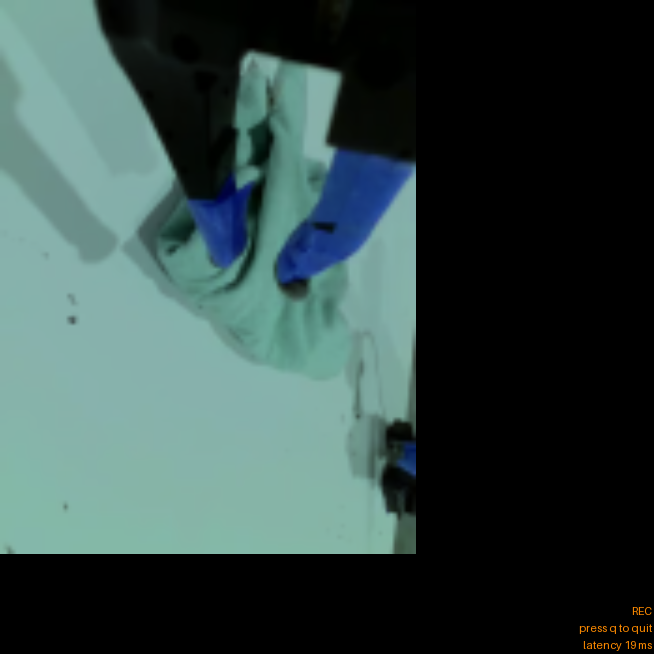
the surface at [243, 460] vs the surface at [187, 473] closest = surface at [187, 473]
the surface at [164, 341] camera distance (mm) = 163
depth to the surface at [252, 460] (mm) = 215
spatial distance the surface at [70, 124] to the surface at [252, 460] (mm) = 192
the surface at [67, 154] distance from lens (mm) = 132
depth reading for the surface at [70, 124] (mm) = 133
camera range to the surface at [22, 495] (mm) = 121
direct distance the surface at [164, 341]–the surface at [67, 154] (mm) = 82
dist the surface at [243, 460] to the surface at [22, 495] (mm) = 125
